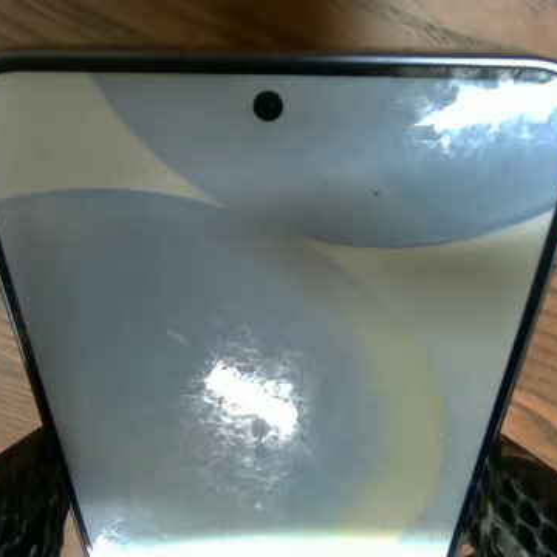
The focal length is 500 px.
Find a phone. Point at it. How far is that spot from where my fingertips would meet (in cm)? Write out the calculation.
Where the fingertips would meet: pixel (274, 457), depth ≈ 9.5 cm
Phone: pixel (276, 222), depth ≈ 6.4 cm
Forward = object depth - fingertip depth = 6.4 - 9.5 = -3.1 cm
Right of the fingertips ≈ 0.1 cm
Down from the fingertips ≈ -4.1 cm
Straight-line distance = sqrt(forward^2 + right^2 + down^2) = sqrt((-3.1)^2 + 0.1^2 + (-4.1)^2) = 5.1 cm
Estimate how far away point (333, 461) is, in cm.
8.5
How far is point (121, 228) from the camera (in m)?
0.066
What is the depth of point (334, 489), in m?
0.088
